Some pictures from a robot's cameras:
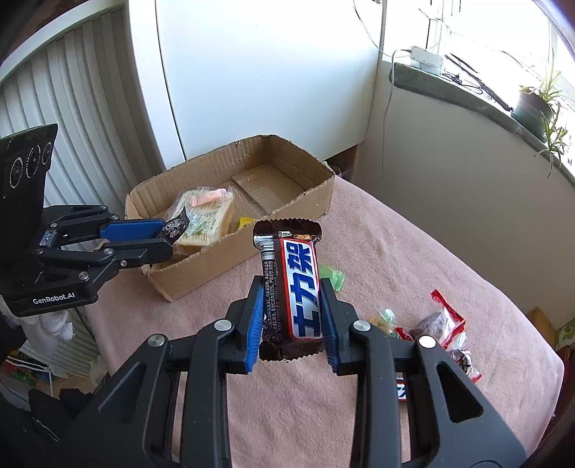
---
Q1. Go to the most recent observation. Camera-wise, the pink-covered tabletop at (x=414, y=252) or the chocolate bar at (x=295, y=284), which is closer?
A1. The chocolate bar

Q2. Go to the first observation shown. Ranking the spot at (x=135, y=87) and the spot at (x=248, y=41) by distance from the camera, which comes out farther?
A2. The spot at (x=248, y=41)

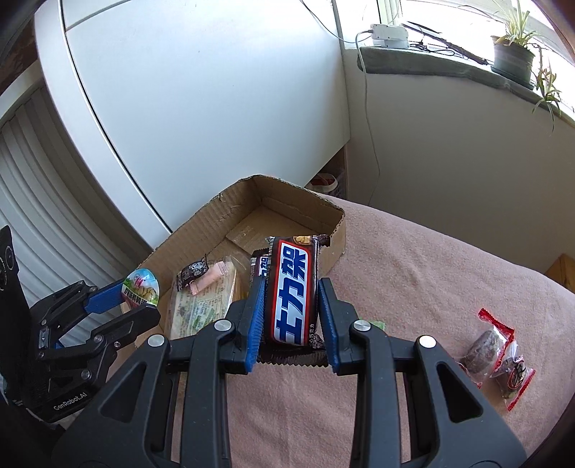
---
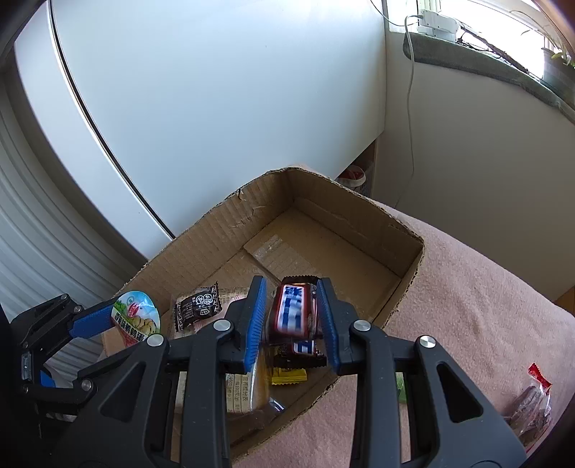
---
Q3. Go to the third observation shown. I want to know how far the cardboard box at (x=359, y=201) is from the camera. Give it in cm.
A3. 18.4 centimetres

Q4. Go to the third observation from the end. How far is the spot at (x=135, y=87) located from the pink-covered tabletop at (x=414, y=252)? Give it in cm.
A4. 46.5 centimetres

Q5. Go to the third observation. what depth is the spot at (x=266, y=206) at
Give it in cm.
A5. 24.5 centimetres

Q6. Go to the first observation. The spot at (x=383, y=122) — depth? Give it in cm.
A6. 61.0 centimetres

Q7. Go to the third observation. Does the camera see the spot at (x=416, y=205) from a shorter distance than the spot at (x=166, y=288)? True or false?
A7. False

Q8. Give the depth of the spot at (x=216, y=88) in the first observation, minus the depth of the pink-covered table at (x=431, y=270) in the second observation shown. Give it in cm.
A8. 8.4 centimetres

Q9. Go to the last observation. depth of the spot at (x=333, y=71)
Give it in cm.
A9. 31.2 centimetres

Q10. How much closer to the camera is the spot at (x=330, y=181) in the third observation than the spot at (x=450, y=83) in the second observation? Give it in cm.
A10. 15.8 centimetres

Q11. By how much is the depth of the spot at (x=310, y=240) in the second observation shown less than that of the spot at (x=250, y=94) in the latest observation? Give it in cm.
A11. 10.5 centimetres

